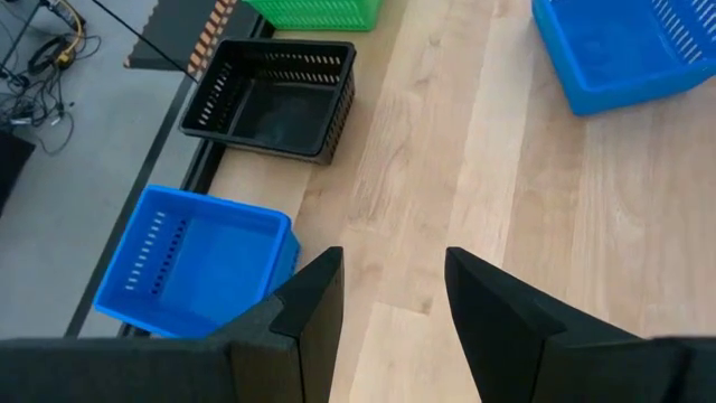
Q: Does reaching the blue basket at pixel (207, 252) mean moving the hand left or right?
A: left
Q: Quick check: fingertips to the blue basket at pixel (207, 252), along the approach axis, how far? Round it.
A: 22 centimetres
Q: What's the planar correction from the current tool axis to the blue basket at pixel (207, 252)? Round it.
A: left: 16 centimetres, down: 11 centimetres
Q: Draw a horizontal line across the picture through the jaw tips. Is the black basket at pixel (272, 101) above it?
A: yes
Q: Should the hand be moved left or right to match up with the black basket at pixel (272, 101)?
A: left
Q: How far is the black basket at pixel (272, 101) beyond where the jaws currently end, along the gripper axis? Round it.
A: 31 centimetres
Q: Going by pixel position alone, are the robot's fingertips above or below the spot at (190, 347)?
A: above
